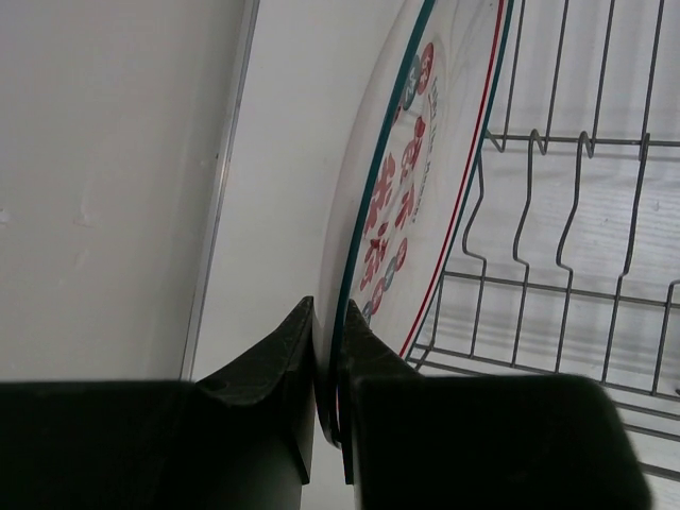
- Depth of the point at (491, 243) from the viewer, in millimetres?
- 332 millimetres
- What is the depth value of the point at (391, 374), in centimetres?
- 8.0 centimetres
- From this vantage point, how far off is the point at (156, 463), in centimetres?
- 3.0 centimetres
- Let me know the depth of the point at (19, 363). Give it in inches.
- 11.9 inches
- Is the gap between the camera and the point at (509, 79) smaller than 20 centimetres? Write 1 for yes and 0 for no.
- 0
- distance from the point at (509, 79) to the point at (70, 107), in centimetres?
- 33.7 centimetres
